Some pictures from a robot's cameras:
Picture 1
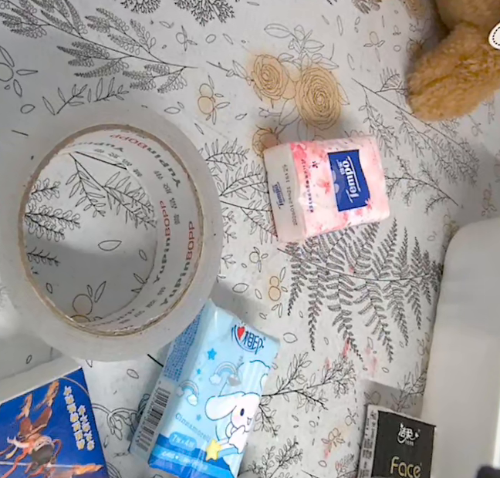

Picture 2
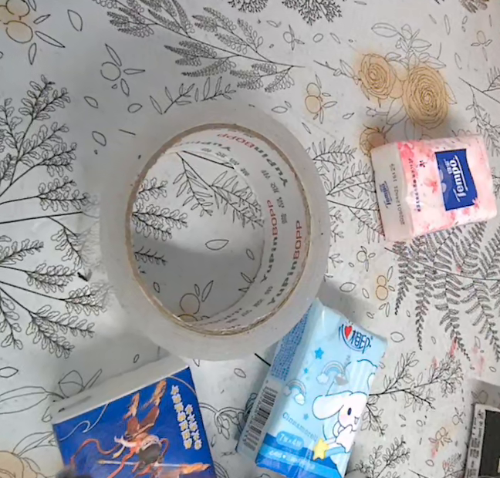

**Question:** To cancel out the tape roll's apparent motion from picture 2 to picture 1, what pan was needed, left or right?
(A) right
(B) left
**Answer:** (B) left

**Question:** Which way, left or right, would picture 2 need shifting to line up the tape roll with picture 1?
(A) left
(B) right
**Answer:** (A) left

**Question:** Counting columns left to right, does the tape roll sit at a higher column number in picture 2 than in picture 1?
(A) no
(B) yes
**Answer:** (B) yes

